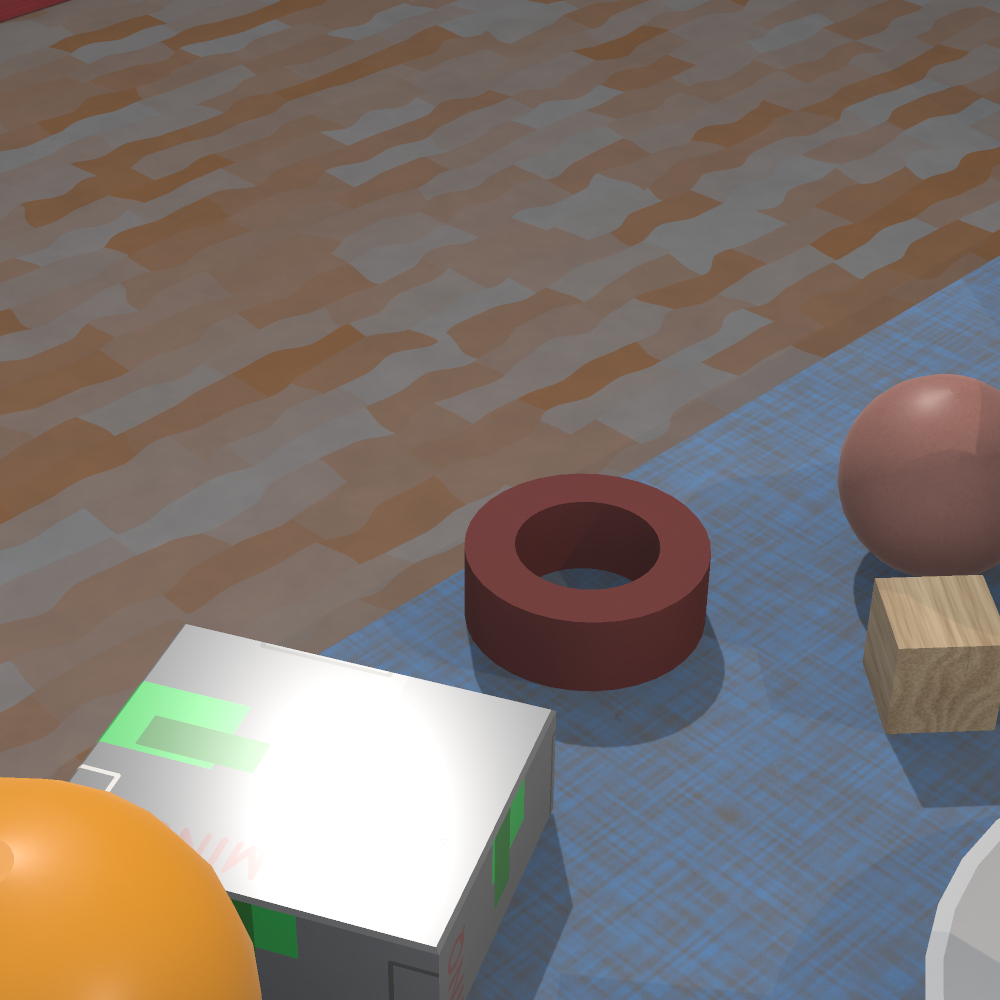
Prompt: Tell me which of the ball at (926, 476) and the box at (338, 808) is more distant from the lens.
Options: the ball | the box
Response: the ball

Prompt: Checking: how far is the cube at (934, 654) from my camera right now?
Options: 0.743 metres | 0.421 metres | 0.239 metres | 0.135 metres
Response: 0.421 metres

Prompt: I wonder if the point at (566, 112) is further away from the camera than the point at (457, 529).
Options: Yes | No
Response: Yes

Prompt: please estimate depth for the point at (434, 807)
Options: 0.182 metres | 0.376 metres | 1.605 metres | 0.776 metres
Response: 0.376 metres

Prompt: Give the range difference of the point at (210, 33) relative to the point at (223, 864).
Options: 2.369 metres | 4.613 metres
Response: 2.369 metres

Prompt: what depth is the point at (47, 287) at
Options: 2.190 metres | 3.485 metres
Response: 2.190 metres

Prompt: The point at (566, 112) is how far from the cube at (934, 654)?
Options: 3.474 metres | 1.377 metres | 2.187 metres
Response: 2.187 metres

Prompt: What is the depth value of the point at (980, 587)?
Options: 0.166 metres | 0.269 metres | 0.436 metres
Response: 0.436 metres

